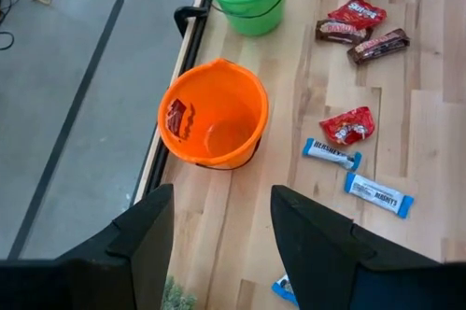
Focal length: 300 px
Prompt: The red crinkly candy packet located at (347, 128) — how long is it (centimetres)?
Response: 7.6cm.

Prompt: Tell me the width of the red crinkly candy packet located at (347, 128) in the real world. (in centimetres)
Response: 5.1cm.

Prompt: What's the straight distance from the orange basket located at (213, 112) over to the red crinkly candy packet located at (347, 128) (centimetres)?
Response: 22.9cm.

